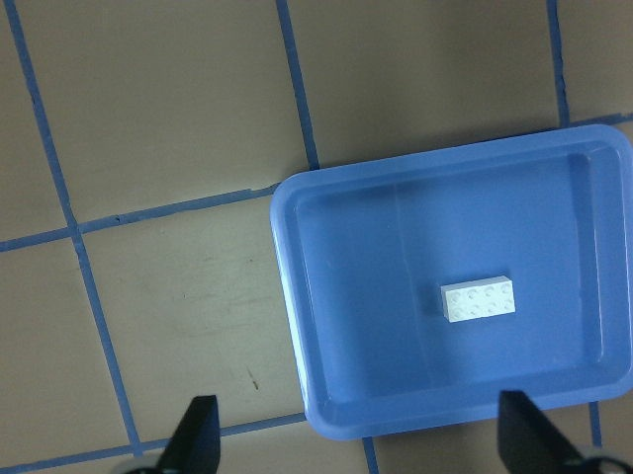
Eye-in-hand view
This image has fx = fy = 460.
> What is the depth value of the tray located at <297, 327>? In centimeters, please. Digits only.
44.0
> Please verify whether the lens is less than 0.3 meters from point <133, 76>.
no
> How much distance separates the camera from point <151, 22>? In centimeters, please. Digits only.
42.0
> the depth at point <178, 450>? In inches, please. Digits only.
4.5
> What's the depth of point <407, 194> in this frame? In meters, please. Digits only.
0.445
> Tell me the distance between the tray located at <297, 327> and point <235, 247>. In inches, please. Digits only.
3.9
